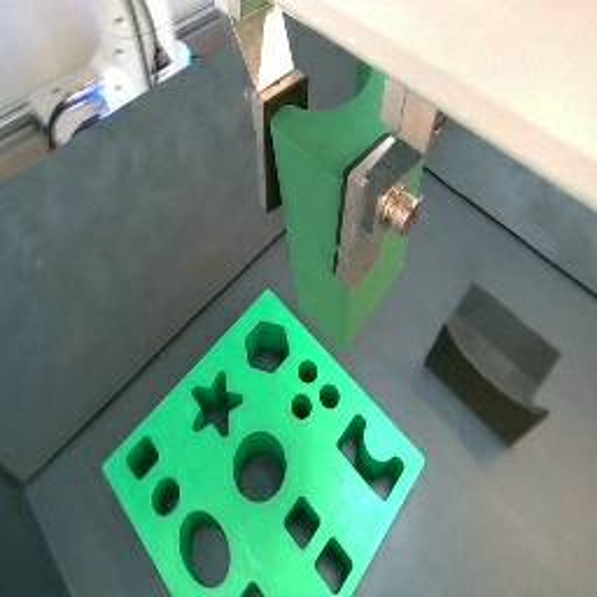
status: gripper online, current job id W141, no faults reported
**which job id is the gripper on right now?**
W141

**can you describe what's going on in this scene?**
a gripper is holding a green block with a curved notch above a grey surface. below it lies a bright green board with holes of different shapes, and a dark block with a curved cutout sits off to the right. part of a white robot arm shows in the top left corner.

**Need to know if the green shape-sorting board located at (271, 458) is further from the camera than the spot at (544, 313).**
No.

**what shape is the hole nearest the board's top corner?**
it's a hexagon.

**Are the camera and the spot at (38, 509) separated by more than 0.9 m?**
No.

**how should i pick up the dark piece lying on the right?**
grip it gently by its flat opposite sides

